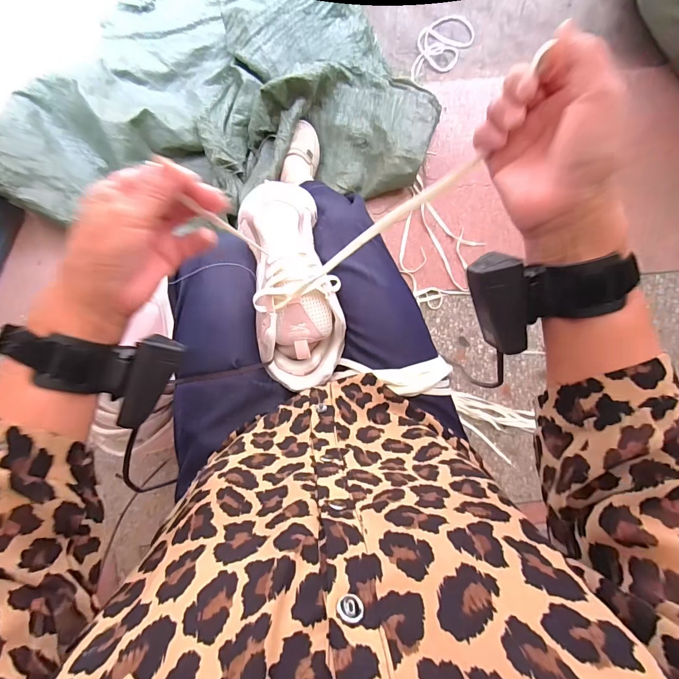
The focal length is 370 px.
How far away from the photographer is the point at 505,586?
171mm

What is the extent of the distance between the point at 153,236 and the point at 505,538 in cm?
29.9

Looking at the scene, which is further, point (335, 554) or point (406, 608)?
point (335, 554)

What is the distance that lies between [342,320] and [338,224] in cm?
13.2

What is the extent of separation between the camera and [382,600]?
169 millimetres

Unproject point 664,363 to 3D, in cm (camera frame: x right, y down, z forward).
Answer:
(20.4, 1.5, 23.2)

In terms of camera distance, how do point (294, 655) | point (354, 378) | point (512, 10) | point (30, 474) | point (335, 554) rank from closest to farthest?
point (294, 655) → point (335, 554) → point (30, 474) → point (354, 378) → point (512, 10)

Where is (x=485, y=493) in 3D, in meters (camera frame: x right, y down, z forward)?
(0.099, 0.104, 0.248)

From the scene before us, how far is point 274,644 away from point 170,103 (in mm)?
1009

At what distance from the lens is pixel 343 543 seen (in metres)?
0.20

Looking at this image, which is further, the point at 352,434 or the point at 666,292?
the point at 666,292

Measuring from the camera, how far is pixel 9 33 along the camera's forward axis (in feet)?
4.40

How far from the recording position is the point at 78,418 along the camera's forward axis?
0.25 m

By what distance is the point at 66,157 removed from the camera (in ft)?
2.64

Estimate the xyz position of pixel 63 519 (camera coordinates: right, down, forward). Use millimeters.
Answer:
(-176, 115, 234)

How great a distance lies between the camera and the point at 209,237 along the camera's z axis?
0.971ft

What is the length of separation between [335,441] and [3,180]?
0.88 meters

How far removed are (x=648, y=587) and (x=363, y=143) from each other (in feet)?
2.85

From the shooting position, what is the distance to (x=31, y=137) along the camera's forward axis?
2.487ft

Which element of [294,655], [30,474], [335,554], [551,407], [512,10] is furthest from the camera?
[512,10]

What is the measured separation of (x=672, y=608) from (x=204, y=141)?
0.93 meters

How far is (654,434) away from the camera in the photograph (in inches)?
8.62
